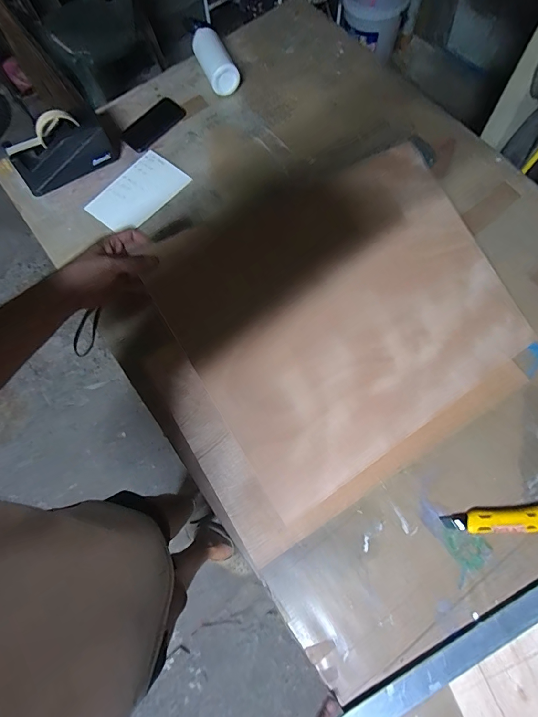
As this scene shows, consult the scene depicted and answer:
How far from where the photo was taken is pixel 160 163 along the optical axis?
841mm

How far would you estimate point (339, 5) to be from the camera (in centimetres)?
176.2

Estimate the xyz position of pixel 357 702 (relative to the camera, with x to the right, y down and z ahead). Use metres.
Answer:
(0.123, 0.482, 0.509)

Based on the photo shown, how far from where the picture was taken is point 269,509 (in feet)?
1.946

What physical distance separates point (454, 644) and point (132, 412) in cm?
123.6

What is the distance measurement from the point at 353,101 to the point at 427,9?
1508 mm

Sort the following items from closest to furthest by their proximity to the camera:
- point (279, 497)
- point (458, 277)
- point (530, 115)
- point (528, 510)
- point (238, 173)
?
point (279, 497) → point (528, 510) → point (458, 277) → point (238, 173) → point (530, 115)

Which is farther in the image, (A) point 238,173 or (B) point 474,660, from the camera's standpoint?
(A) point 238,173

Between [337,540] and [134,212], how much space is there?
29.86 inches

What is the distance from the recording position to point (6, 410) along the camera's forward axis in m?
1.434

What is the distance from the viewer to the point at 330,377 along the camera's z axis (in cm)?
56.2

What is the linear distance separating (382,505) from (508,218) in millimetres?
620

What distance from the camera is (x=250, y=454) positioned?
1.673ft

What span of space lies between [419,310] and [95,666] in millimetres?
621

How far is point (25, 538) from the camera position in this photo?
30.7 centimetres

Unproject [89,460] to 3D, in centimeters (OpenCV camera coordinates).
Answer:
(-68.0, 38.9, 138.8)

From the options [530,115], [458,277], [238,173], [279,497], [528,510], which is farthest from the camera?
[530,115]

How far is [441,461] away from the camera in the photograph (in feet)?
1.997

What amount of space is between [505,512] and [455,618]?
17.4 centimetres

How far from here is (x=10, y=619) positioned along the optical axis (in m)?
0.269

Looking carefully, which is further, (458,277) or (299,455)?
(458,277)

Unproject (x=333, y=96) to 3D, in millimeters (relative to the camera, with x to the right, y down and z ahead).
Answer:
(154, -622, 890)
